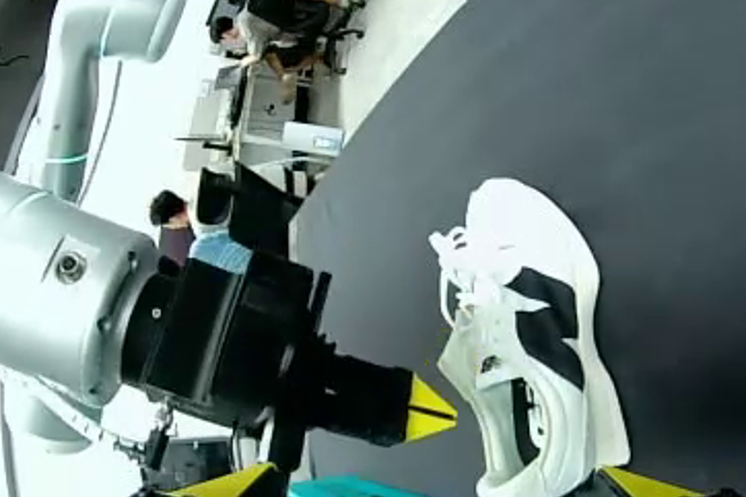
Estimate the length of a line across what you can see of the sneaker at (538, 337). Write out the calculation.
Real size ≈ 12.3 cm
Edges: (442, 354), (590, 329)
Size in pixels = √((590 - 442)² + (354 - 329)²) = 150 px
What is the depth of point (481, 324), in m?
0.335
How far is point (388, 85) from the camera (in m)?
2.421
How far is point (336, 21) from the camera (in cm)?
303.6
